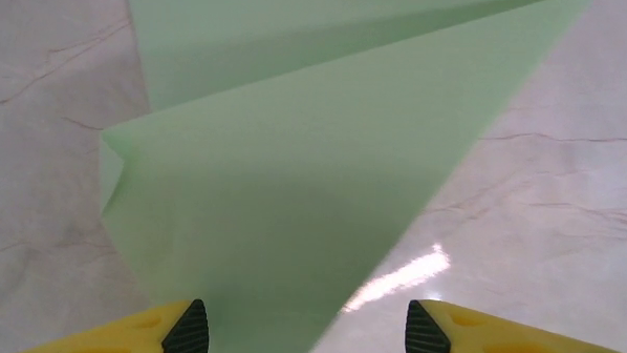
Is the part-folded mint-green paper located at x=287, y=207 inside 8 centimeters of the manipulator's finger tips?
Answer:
Yes.
